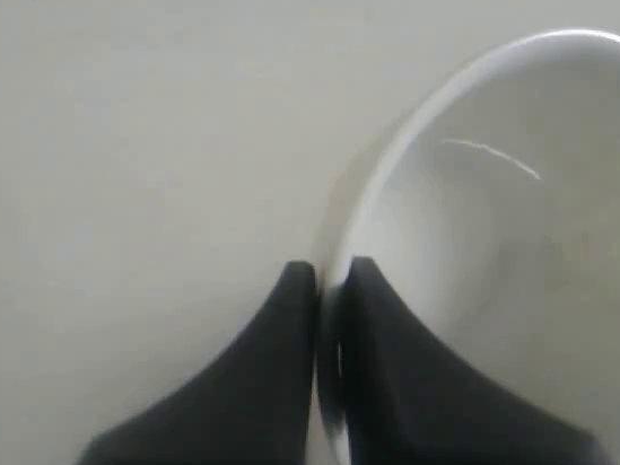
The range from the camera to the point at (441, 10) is 0.272m.
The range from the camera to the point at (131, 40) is 0.258m.
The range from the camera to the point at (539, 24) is 0.279m.
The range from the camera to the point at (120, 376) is 0.276m.
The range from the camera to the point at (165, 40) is 0.260m.
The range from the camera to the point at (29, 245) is 0.265m.
